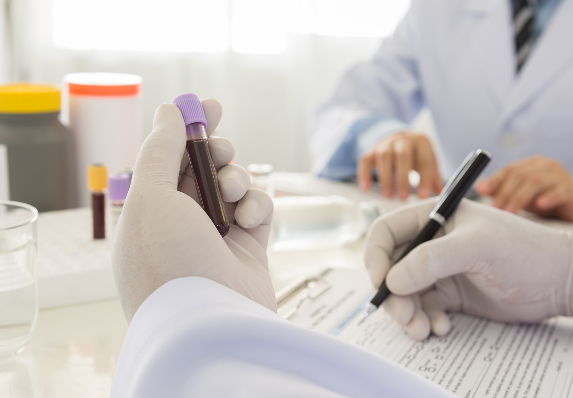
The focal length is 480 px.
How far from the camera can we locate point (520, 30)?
109 cm

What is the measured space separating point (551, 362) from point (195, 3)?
1413 mm

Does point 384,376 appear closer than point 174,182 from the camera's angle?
Yes

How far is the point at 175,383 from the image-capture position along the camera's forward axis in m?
0.21

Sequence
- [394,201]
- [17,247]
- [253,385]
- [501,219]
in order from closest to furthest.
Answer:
[253,385] → [17,247] → [501,219] → [394,201]

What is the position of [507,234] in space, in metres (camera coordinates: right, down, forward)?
(0.20, 0.03, 0.42)

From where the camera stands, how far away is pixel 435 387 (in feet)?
0.77

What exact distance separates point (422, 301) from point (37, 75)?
1.25m

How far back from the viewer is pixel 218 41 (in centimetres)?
155

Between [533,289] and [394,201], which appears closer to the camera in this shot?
[533,289]

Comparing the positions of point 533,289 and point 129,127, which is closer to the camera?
point 533,289

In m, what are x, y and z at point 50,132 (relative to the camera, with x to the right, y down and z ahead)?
(-0.33, -0.09, 0.66)

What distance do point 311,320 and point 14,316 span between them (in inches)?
9.3

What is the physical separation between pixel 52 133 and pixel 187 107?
0.43 metres

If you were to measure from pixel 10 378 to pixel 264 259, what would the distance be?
0.21 metres

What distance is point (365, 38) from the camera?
185 cm

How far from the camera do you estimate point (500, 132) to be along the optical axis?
109 centimetres

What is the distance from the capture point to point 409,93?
4.00 feet

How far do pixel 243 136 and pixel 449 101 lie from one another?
0.77m

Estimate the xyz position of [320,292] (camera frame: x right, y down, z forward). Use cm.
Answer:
(3, 9, 48)

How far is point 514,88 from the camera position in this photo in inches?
41.8

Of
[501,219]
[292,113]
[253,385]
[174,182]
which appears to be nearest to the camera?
[253,385]

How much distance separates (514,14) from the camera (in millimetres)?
1103
